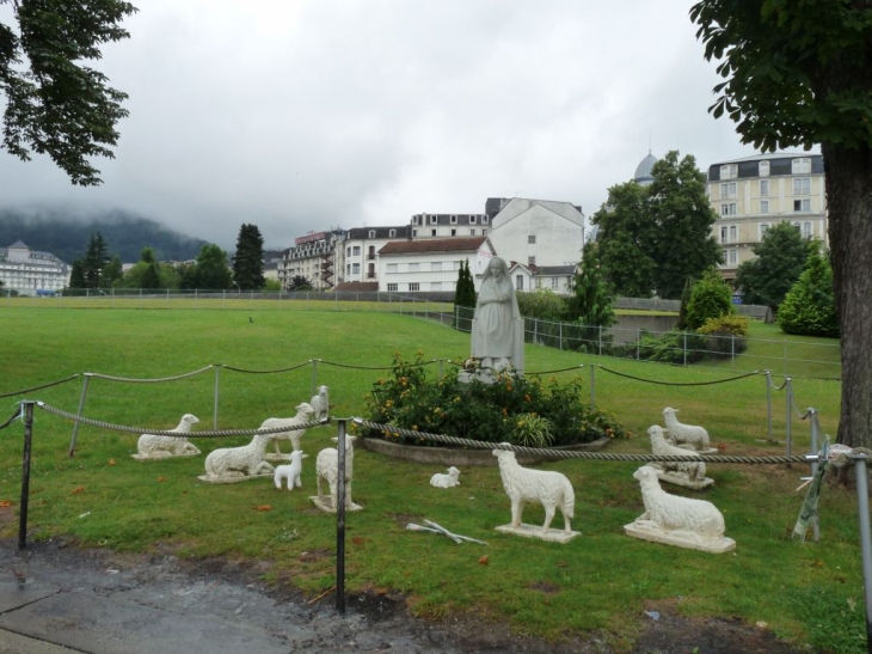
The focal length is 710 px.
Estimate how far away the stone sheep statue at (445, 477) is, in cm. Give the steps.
Edge pixels: (430, 484), (460, 471)
Actual span ≈ 40.9 cm
Span in pixels = √((460 - 430)² + (484 - 471)²) = 33 px
Distance from the camera = focal length × actual span / span in pixels = 710 × 40.9 / 33 = 880.0 cm
